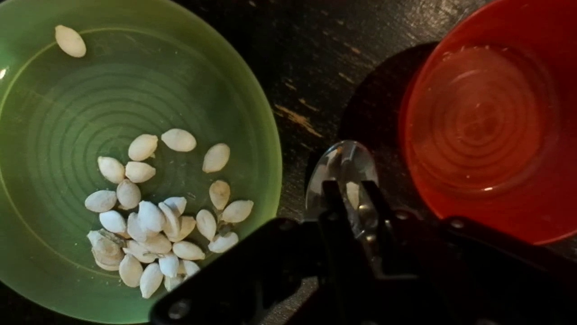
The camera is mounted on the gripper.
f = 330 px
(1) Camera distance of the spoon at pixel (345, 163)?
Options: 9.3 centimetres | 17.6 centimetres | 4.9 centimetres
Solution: 17.6 centimetres
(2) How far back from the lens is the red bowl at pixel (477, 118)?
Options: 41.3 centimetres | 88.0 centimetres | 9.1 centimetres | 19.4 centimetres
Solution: 19.4 centimetres
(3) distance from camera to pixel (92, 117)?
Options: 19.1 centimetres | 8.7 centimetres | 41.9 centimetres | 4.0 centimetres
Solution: 19.1 centimetres
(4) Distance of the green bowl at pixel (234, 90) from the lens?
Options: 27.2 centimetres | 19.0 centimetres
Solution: 19.0 centimetres
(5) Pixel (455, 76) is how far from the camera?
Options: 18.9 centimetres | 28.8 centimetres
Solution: 18.9 centimetres
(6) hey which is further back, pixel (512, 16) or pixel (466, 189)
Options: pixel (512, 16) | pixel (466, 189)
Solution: pixel (466, 189)
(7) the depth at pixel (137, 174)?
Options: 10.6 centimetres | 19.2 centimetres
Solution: 19.2 centimetres
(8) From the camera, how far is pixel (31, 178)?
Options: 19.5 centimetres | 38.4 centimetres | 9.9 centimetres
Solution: 19.5 centimetres
